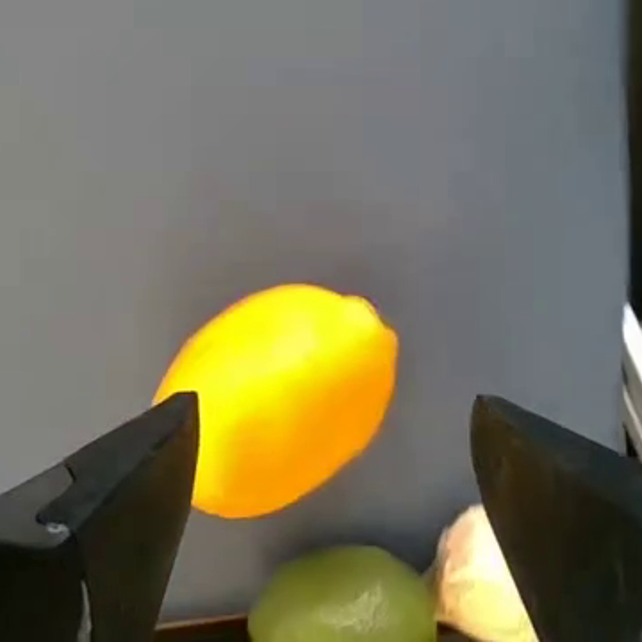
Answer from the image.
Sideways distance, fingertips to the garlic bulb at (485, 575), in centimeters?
right 5 cm
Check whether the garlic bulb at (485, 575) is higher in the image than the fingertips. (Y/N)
N
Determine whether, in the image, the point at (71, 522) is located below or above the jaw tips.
below
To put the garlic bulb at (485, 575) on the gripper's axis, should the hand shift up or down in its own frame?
down
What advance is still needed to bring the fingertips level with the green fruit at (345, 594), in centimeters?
4 cm
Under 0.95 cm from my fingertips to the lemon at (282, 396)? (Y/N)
N
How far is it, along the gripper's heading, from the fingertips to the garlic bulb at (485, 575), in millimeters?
37 mm
